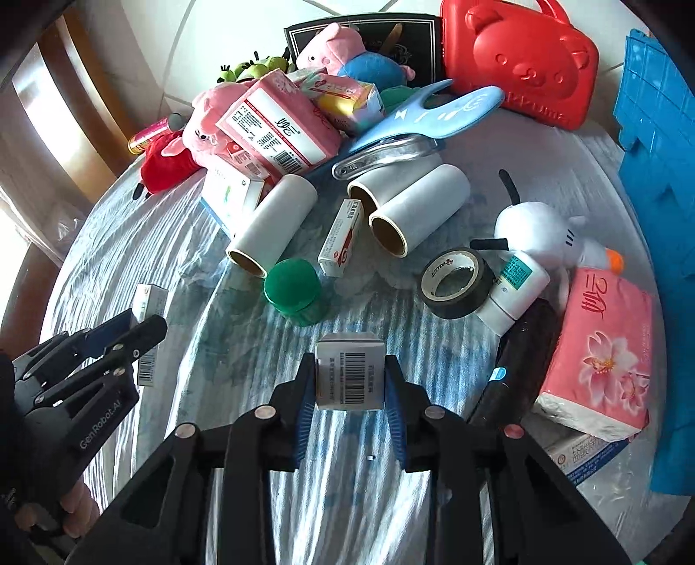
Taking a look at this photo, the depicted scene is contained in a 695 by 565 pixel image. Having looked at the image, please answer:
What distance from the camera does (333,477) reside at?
15.8cm

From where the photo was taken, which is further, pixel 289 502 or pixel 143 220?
pixel 143 220

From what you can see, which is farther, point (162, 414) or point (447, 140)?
point (447, 140)

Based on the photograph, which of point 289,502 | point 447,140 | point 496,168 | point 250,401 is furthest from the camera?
point 447,140

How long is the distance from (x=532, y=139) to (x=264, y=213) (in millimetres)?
425

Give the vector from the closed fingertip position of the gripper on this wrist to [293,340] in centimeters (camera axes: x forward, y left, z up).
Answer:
(8.3, 4.5, 0.0)

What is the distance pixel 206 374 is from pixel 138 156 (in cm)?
82.3

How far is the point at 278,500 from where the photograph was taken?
0.152 m

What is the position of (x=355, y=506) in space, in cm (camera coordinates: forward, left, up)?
(14.5, -0.6, -15.0)

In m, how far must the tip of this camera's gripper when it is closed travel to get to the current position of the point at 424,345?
0.087

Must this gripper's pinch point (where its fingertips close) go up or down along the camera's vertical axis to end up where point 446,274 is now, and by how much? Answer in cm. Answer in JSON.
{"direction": "up", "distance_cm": 5.3}

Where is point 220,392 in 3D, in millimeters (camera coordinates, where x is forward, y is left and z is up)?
(198, 108, -83)

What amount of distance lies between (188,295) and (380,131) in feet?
0.851

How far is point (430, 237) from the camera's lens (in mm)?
239

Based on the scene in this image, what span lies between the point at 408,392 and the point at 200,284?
0.242m

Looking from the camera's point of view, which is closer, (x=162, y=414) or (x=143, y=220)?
(x=162, y=414)

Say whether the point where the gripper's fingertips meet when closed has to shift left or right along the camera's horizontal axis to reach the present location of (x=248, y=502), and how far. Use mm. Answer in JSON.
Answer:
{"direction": "left", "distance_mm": 22}

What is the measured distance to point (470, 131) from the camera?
12.55 inches

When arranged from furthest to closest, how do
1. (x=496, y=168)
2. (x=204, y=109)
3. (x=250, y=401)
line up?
1. (x=496, y=168)
2. (x=204, y=109)
3. (x=250, y=401)

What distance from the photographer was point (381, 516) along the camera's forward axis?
13.9 cm

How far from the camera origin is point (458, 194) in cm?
21.8

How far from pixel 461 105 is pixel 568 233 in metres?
0.130

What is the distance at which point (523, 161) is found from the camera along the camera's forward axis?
278 millimetres

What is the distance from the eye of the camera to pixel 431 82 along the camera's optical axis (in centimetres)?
36.9

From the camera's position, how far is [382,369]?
0.110m

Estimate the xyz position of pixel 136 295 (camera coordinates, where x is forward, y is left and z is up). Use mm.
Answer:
(150, 153, -1)

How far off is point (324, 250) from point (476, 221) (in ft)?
0.510
